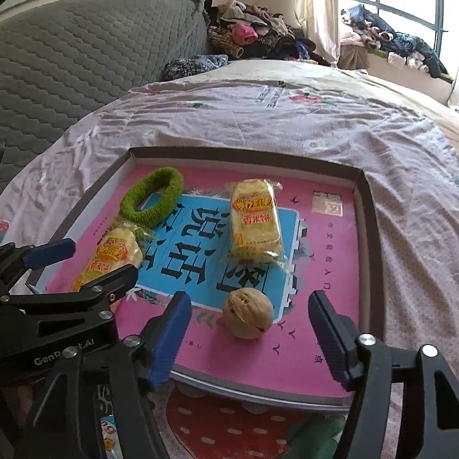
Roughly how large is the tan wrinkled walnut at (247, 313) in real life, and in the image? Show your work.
True span ≈ 3.2 cm
Opposite edges: (222, 313), (273, 313)
Span in pixels = 273 - 222 = 51 px
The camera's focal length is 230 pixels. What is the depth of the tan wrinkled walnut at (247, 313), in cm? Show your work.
Depth = focal length × true span / span in pixels = 230 × 3.2 / 51 = 14.4 cm
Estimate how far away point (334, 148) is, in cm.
28.7
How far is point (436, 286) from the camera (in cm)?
15.6
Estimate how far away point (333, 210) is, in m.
0.220
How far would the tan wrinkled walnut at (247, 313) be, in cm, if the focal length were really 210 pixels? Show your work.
Depth = focal length × true span / span in pixels = 210 × 3.2 / 51 = 13.2 cm
